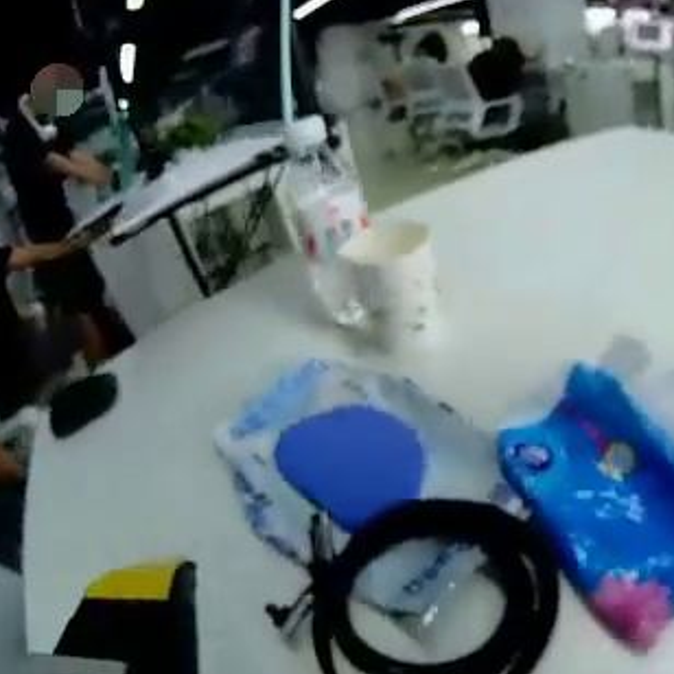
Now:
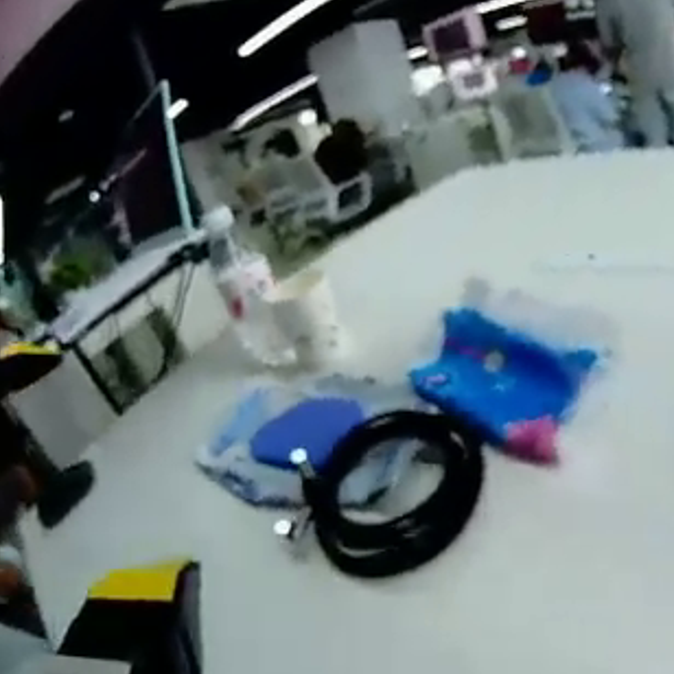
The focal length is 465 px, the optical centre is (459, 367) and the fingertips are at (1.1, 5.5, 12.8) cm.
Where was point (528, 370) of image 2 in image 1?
[659, 497]
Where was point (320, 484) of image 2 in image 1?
[332, 569]
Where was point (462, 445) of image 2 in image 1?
[535, 581]
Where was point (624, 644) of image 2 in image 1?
out of view
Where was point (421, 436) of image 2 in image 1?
[484, 546]
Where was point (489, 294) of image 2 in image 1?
[642, 369]
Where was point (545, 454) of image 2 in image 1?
[646, 639]
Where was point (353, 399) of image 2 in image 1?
[417, 429]
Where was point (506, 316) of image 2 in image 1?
[655, 403]
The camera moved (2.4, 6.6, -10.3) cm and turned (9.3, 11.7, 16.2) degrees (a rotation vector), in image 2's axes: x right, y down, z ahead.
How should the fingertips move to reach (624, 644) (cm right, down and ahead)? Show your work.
Same point in image 1: out of view, so can't triangulate
Depth by eye ≈ 16.0 cm
Right of the camera ≈ 6.9 cm
Down from the camera ≈ 11.6 cm
From the fingertips = (right, down, depth) − fingertips = (6.9, 11.6, 16.0) − (1.1, 5.5, 12.8) = (5.8, 6.1, 3.2) cm
Would the fingertips close on that exact spot? no
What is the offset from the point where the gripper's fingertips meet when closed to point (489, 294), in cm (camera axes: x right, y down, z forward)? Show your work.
Same point in image 1: (642, 369)
Lens distortion: small
Without the rotation = (642, 369) rotated by (-9.3, -11.7, -16.2) degrees = (545, 406)
Disparity in y = 406 − 294 = 112 px
Pixels from centre = 406 − 367 = 39 px
Depth = (focal length × move down − pixels from centre × move ahead) / disparity = (465 × 6.6 − 39 × (-10.3)) / 112 = (3069 − (-401.7)) / 112 = 3470.7 / 112 = 31.0 cm
Right of the camera = (x − centre x) × depth / focal length = (489 − 459) × 31.0 / 465 = 2.0 cm
Down from the camera = (y − centre y) × depth / focal length = (294 − 367) × 31.0 / 465 = -4.9 cm
From the fingertips = (right, down, depth) − fingertips = (2.0, -4.9, 31.0) − (1.1, 5.5, 12.8) = (0.9, -10.4, 18.2) cm
Would the fingertips close on that exact spot? no
